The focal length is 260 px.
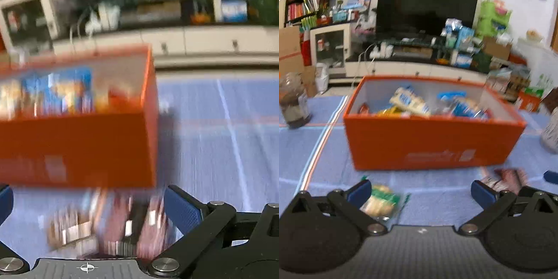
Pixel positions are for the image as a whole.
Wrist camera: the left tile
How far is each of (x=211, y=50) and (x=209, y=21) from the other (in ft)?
0.56

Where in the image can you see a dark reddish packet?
[113, 225]

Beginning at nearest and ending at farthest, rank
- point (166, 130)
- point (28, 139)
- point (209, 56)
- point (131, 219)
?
point (131, 219) < point (28, 139) < point (166, 130) < point (209, 56)

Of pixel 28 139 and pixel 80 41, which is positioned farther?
pixel 80 41

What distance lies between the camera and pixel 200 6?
1.40 metres

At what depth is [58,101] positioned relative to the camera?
26.6 centimetres

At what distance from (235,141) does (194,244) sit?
0.27 m

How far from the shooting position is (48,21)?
154.4 centimetres

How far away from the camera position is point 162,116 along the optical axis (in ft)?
1.28

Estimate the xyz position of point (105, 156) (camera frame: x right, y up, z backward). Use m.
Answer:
(-0.032, -0.016, -0.249)

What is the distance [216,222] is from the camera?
8.4 centimetres

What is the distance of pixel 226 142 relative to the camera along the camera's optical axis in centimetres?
32.4

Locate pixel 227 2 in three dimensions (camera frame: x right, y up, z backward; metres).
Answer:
(0.508, 0.718, -1.241)

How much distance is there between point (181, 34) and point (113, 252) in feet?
4.49

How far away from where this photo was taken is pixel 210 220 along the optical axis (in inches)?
3.38

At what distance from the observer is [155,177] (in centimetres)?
27.4

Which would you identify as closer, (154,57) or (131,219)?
(131,219)

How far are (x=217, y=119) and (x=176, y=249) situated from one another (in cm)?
32.0
